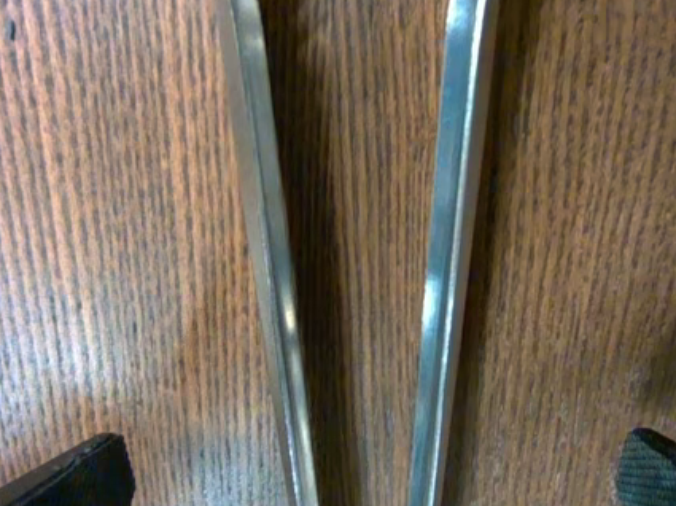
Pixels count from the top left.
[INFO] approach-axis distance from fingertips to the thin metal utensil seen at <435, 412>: 1.0 cm.
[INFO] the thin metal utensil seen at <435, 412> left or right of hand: Right.
